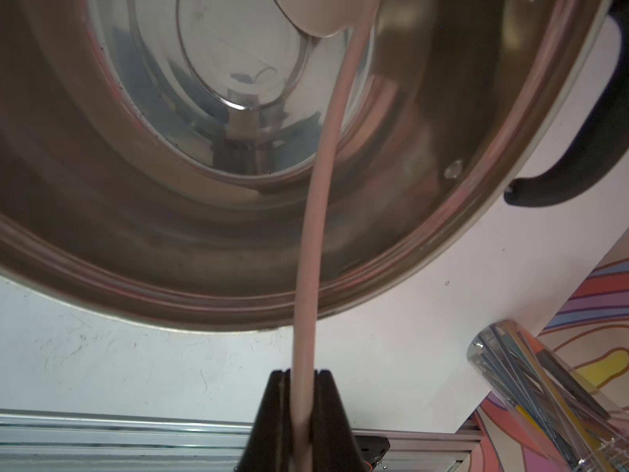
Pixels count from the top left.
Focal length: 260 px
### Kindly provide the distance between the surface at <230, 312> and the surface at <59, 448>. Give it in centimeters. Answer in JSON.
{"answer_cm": 35.4}

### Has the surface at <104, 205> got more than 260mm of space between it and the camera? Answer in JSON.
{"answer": false}

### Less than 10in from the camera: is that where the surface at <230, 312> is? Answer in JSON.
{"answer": true}

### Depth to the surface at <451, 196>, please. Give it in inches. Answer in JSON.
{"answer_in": 5.2}

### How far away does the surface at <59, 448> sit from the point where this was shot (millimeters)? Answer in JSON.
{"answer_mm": 287}

